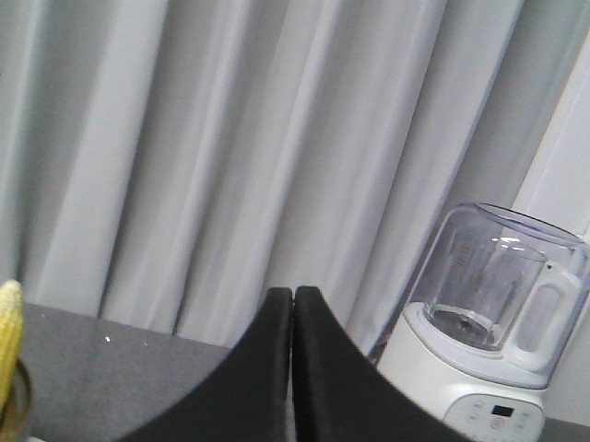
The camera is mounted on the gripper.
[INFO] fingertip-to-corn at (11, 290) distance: 369 mm
